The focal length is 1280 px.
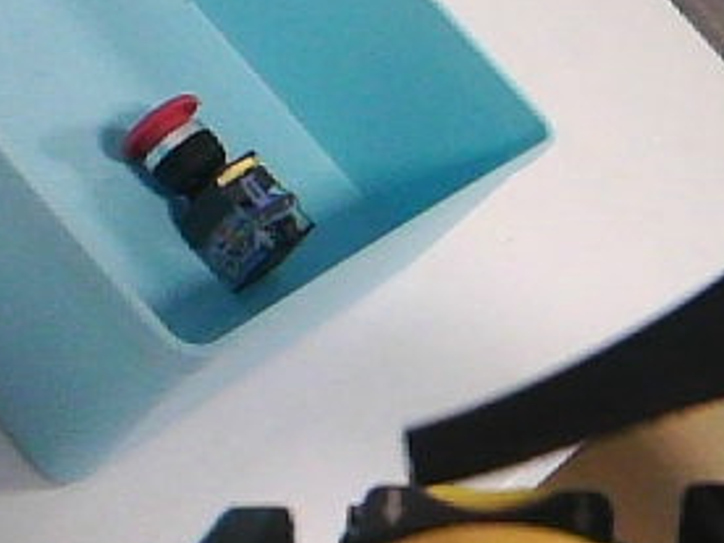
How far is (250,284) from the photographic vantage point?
0.538m

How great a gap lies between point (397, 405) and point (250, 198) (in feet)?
0.350

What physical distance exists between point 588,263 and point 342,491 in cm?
22.8

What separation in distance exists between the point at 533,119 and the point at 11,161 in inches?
9.43

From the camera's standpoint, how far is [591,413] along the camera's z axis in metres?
0.135

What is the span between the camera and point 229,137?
0.583m

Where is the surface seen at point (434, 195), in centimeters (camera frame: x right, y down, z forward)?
(3.3, -3.5, 58.7)

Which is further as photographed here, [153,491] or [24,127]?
[24,127]

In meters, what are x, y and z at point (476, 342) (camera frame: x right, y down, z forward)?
(0.052, 0.033, 0.591)

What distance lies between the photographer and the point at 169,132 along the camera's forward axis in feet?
1.713

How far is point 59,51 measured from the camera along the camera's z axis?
0.560m

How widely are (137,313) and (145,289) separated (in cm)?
13.8

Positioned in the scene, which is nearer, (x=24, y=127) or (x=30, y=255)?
(x=30, y=255)

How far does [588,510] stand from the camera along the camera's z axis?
0.322 feet

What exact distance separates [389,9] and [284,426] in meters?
0.190

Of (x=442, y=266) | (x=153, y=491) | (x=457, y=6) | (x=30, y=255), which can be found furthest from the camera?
(x=457, y=6)

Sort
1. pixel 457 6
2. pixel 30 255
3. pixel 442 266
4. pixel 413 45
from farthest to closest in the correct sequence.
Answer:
1. pixel 457 6
2. pixel 442 266
3. pixel 413 45
4. pixel 30 255

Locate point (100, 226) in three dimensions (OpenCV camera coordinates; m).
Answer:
(-0.100, -0.018, 0.517)

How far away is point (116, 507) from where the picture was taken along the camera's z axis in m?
0.453

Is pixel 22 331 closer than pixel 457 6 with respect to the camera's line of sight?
Yes

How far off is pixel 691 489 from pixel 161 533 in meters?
0.368

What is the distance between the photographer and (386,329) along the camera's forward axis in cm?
56.7

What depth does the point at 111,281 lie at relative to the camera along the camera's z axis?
1.232 ft
